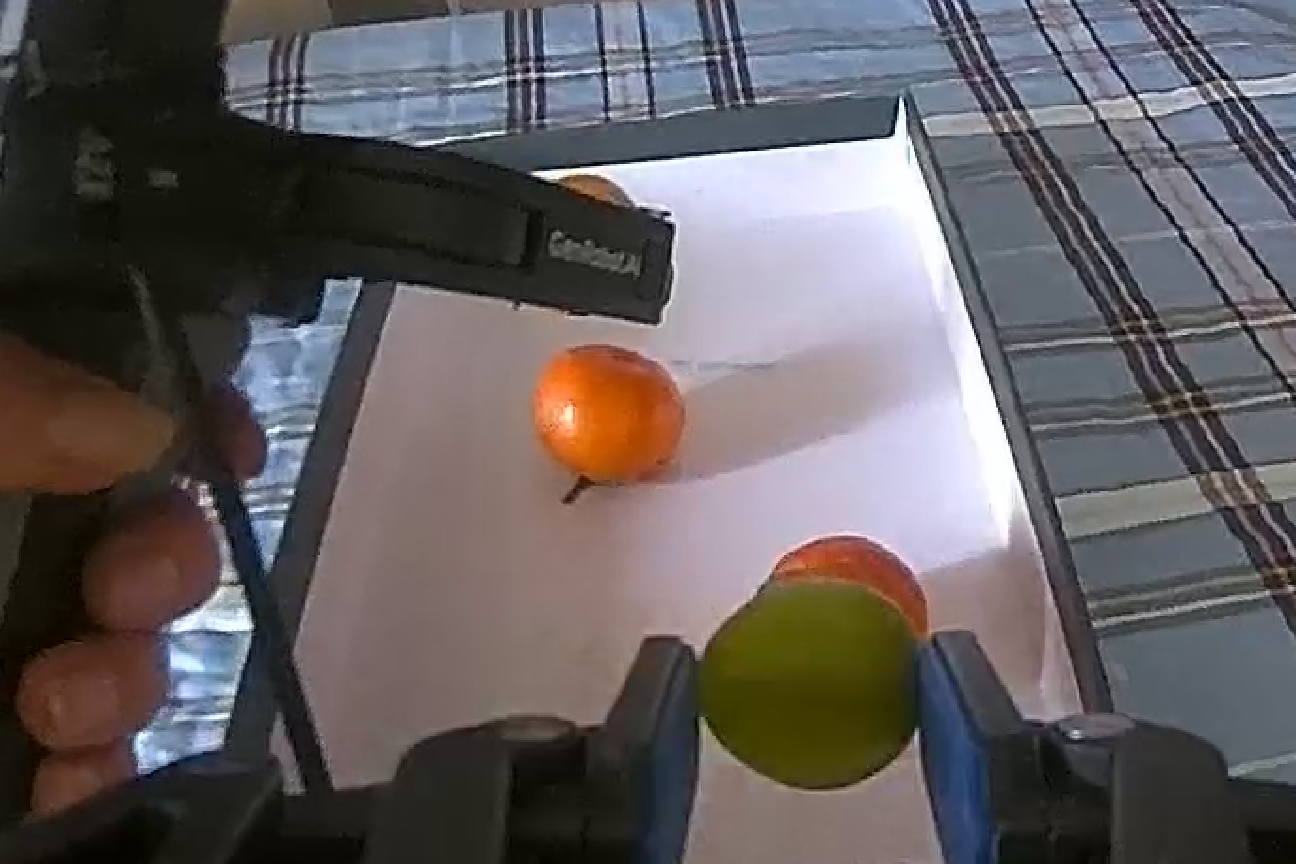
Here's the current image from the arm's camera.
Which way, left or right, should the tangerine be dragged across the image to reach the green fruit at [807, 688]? right
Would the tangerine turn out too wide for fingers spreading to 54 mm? no
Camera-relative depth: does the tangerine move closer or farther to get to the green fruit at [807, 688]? closer
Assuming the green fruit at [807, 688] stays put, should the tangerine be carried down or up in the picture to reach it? down
